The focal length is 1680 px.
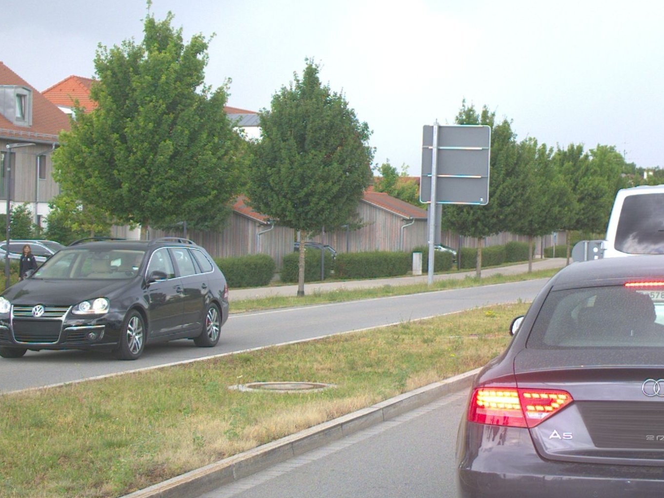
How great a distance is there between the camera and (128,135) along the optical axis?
3793 cm

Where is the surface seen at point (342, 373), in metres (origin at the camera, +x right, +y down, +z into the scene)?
(0.11, 1.28, 17.40)

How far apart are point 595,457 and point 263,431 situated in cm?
577

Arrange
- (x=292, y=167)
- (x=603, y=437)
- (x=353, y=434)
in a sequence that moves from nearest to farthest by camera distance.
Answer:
(x=603, y=437) → (x=353, y=434) → (x=292, y=167)

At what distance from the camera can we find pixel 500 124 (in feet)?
238

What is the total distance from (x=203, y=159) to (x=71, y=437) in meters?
26.8

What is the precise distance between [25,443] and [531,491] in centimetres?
572

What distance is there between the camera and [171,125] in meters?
38.4

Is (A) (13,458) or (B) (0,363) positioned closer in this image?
(A) (13,458)

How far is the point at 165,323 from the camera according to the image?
67.0ft

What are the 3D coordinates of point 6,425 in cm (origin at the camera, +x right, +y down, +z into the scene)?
(-235, 126, 1213)

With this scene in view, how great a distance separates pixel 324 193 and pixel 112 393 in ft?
115

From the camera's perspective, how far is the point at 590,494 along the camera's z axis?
6.05 metres

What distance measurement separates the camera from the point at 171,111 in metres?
38.4

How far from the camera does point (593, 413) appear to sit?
616 cm

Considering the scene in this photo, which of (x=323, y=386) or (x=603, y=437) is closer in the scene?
(x=603, y=437)

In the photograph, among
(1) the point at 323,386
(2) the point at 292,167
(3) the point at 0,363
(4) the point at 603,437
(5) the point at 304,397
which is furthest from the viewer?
(2) the point at 292,167

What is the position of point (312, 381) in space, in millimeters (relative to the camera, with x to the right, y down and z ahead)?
(-192, 1311, 16737)

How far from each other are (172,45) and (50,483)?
3004cm

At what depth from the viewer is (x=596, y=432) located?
20.2 ft

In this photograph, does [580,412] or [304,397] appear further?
[304,397]

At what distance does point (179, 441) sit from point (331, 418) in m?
1.52

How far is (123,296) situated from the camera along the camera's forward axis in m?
19.8
